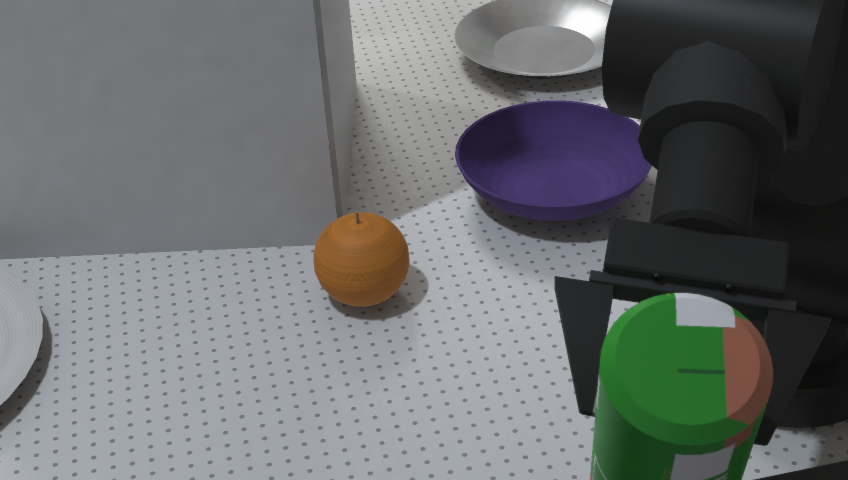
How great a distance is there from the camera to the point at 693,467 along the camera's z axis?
1.768 feet

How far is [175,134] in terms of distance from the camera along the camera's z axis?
1.016 metres

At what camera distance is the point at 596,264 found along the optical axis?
1.039 m

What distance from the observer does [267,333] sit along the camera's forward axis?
991 millimetres

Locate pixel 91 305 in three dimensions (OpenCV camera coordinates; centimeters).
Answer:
(-25.9, 5.1, 103.0)

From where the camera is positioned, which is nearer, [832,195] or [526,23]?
[832,195]

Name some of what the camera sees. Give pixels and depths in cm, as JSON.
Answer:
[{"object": "plate", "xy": [535, 36], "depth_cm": 134.5}]

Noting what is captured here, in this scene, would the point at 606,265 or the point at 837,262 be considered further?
the point at 837,262

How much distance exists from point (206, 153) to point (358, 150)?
0.200 metres

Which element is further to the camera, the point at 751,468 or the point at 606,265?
the point at 751,468

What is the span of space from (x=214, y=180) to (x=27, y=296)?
16.8 centimetres

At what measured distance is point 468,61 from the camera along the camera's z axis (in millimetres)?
1318

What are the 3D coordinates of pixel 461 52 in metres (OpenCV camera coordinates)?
(0.038, -0.189, 1.334)

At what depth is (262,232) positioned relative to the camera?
42.18 inches

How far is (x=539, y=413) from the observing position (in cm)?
90.7

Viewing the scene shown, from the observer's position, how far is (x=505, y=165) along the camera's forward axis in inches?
45.14

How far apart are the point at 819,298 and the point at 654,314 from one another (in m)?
0.321

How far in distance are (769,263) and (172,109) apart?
1.733 ft
